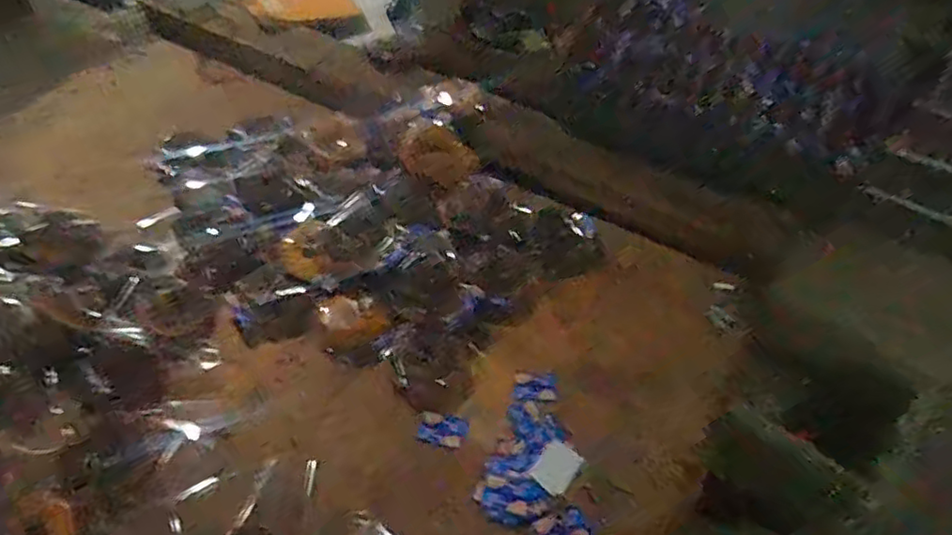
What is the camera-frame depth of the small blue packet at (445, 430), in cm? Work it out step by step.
Opposite edges: (417, 426), (467, 434)
True size across the line of sight ≈ 5.8 cm
Size in the image = √((467 − 417)² + (434 − 426)²) = 51 px
Focal length ≈ 640 px
Distance = focal length × true size ÷ size in the image = 640 × 5.8 ÷ 51 = 72.8 cm
